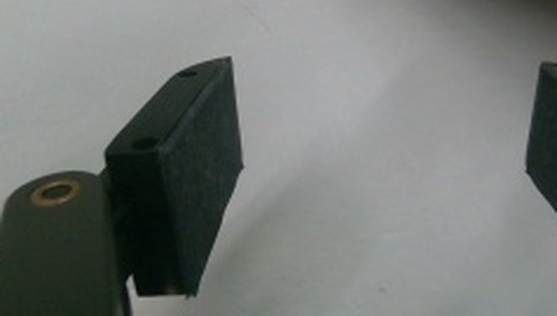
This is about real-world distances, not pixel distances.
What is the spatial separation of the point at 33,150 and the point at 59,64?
27mm

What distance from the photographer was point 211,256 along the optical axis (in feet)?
0.427

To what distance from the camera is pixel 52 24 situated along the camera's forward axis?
159 millimetres

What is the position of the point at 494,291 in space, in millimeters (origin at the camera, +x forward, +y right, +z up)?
(126, 55, -34)

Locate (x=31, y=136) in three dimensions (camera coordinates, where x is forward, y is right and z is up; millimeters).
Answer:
(143, -64, 6)

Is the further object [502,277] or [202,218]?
[502,277]

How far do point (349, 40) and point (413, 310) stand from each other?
8.2 centimetres

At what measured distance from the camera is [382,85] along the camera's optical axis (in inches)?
5.97

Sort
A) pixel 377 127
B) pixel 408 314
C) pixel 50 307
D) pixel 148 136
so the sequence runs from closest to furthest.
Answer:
pixel 50 307
pixel 148 136
pixel 408 314
pixel 377 127

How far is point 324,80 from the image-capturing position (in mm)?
152

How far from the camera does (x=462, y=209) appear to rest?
0.442ft

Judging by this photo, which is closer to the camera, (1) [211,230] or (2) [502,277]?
(1) [211,230]

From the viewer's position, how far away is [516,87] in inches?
5.97

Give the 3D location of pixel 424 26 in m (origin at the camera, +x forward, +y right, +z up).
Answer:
(0.161, 0.049, 0.044)

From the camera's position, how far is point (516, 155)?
14.1 cm

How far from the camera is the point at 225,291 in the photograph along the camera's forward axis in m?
0.127

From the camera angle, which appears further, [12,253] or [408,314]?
[408,314]

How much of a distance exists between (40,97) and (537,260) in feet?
0.463

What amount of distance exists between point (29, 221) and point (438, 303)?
0.093m

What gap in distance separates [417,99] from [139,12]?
0.295 ft

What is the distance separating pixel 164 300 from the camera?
126 mm

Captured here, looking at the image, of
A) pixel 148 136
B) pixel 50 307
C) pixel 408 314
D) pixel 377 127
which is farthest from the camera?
pixel 377 127

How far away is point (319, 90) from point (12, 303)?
0.105 metres
